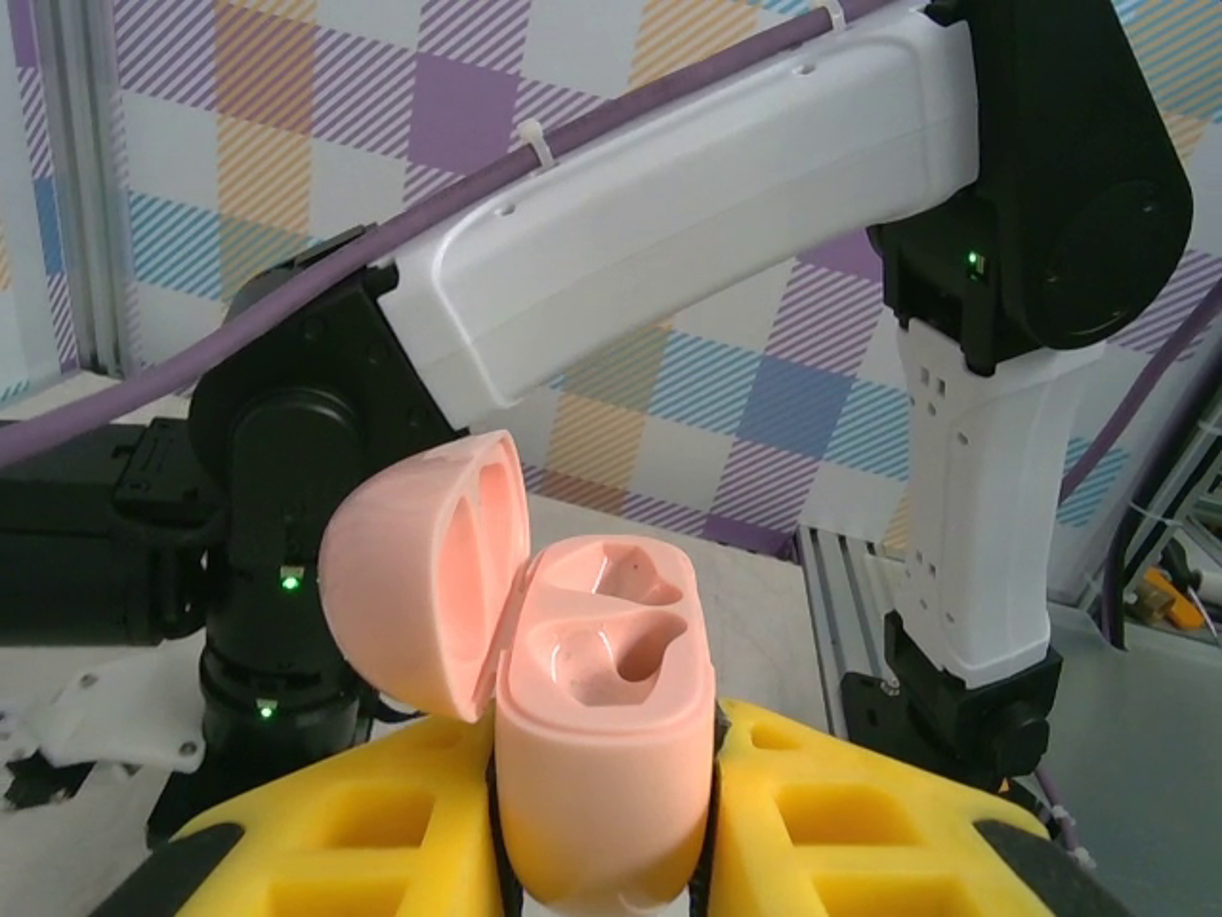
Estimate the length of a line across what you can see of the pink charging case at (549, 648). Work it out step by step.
Actual span: about 4.8 cm
Edges: (403, 460), (701, 843)
Span in pixels = sqrt((701 - 403)^2 + (843 - 460)^2) = 485 px
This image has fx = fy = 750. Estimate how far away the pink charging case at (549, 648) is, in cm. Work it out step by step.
Distance from the camera = focal length * actual span / span in pixels = 750 * 4.8 / 485 = 7.4 cm
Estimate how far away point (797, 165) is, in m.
0.212
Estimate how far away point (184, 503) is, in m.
0.219
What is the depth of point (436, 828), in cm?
6.3
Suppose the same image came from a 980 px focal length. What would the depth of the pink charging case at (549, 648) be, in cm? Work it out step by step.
Distance from the camera = focal length * actual span / span in pixels = 980 * 4.8 / 485 = 9.7 cm
